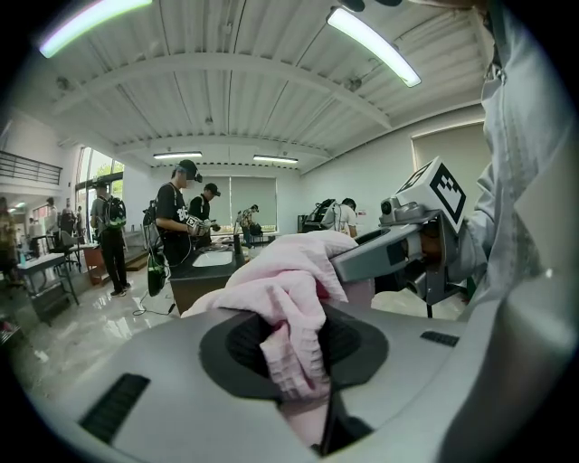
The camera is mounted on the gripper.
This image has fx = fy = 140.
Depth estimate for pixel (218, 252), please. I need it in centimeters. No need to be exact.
115
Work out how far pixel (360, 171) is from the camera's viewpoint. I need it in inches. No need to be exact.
112
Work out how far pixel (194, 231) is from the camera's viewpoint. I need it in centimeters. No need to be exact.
98
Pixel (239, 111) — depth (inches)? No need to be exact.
70
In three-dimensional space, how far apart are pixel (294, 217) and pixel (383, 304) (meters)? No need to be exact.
4.48
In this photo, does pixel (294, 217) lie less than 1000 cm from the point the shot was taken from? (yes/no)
Yes.
